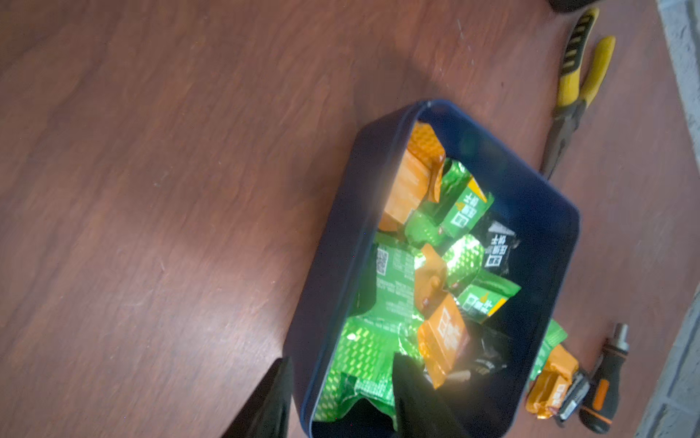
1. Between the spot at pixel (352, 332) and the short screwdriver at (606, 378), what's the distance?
Approximately 46.3cm
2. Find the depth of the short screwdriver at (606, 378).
Approximately 35.7cm
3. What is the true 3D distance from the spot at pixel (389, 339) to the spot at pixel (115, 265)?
Approximately 15.6cm
